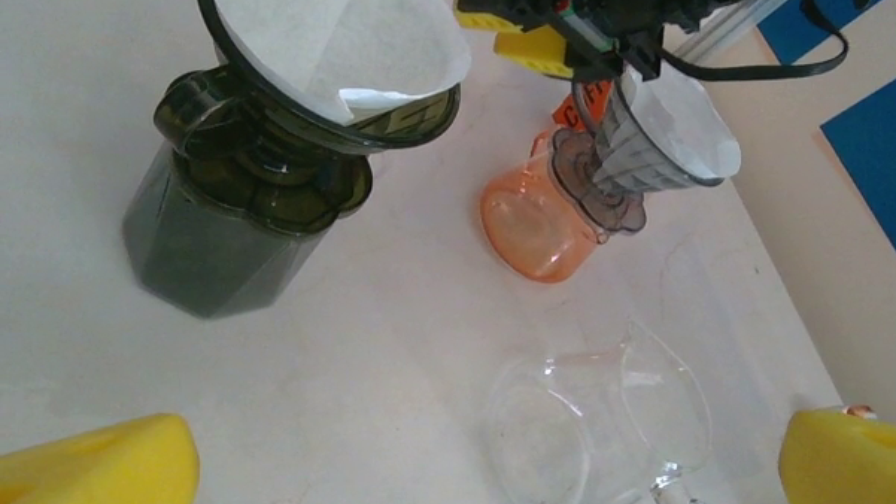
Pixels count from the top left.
**For alignment with the dark dripper at x=319, y=123, what lateral step should the arm take?**
left: 0.053 meters

**Need to know: does aligning with the white paper coffee filter at x=331, y=14 require a leftward move of the jaws?**
yes

**how far left-right is the orange cup at x=534, y=222 relative to the hand**
right: 0.040 meters

**How far is the dark jar at x=224, y=225 in front of your fingers, counting only the gripper's forward direction?**
0.148 meters

**How far forward, along the gripper's axis, is the white paper coffee filter at x=331, y=14 from the tips of the jaws?**
0.181 meters

**How much farther forward along the approach axis is the dark dripper at x=319, y=123 than the fingertips?**
0.114 meters

**What lateral offset do the fingertips have to make up to be aligned with the dark jar at x=224, y=225?**
left: 0.108 meters

